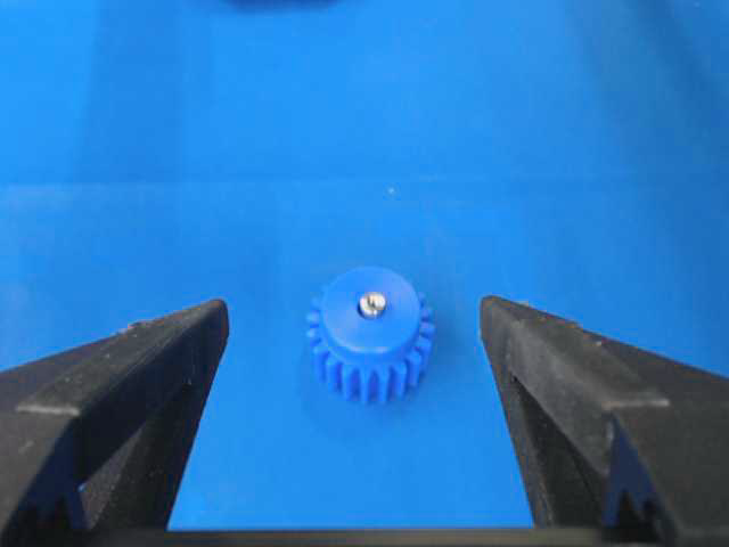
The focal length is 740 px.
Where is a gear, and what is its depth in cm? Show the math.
Position in the image: (370, 331)
Edge pixels: (366, 401), (373, 267)
Size in the image = √((373 − 366)² + (401 − 267)²) = 134 px
Real size ≈ 6.5 cm
Depth = focal length × real size / size in the image = 740 × 6.5 / 134 = 35.9 cm
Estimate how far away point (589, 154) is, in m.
0.438
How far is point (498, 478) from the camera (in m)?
0.346
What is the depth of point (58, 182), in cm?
43.3
